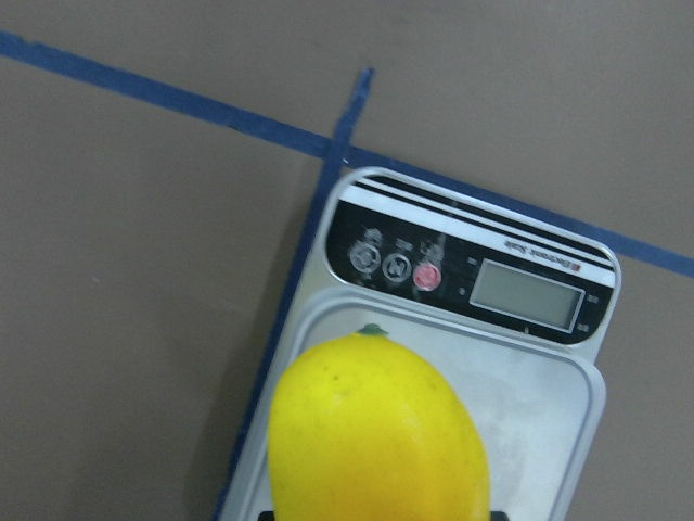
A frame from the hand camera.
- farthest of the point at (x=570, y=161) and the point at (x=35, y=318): the point at (x=570, y=161)
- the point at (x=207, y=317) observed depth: 223 millimeters
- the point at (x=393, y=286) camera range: 216 millimeters
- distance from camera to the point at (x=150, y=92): 209 millimeters
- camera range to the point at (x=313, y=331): 207 millimeters
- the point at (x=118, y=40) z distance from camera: 205 millimeters
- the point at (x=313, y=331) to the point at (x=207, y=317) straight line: 51 millimeters
